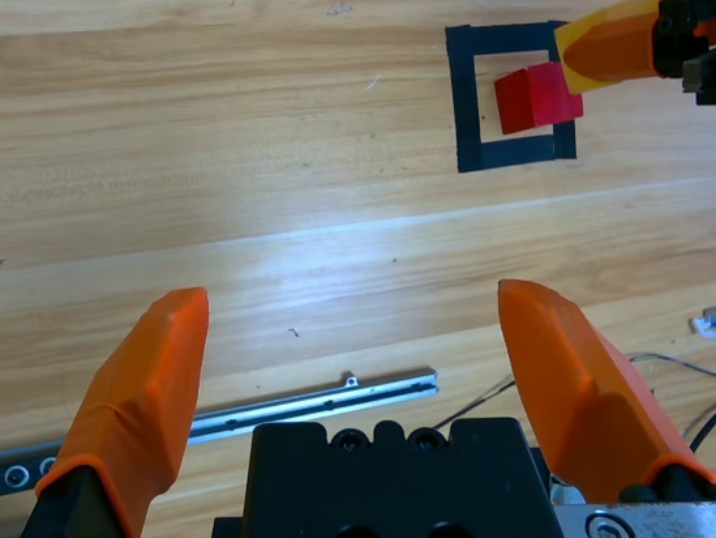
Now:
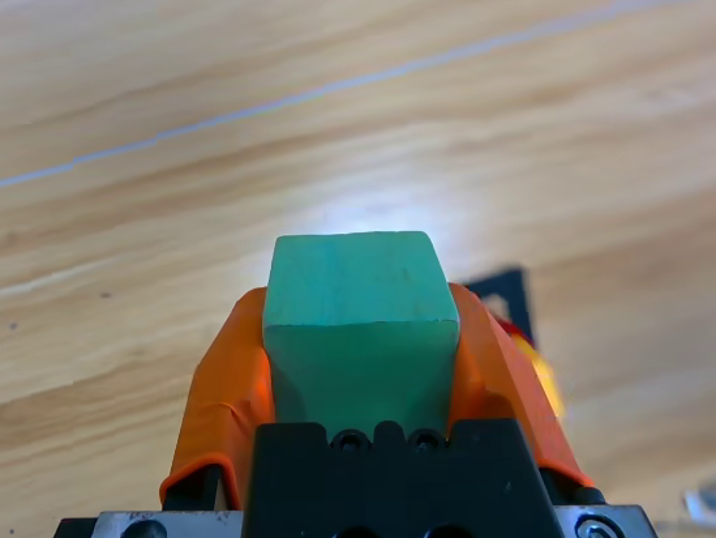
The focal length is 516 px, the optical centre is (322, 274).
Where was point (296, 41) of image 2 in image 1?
out of view
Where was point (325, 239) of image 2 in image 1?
out of view
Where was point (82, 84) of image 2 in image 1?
out of view
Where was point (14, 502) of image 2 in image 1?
out of view
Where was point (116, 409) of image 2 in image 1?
[140, 76]
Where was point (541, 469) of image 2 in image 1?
on the gripper
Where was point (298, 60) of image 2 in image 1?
out of view
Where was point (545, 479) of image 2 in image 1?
on the gripper
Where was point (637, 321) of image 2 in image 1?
[660, 111]
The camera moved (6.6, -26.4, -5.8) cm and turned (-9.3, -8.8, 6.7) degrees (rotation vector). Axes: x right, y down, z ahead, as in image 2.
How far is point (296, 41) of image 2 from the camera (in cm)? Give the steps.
Match in image 1: out of view, so can't triangulate
Depth ≈ 32.1 cm
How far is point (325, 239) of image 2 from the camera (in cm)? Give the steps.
Match in image 1: out of view, so can't triangulate
Depth ≈ 13.3 cm
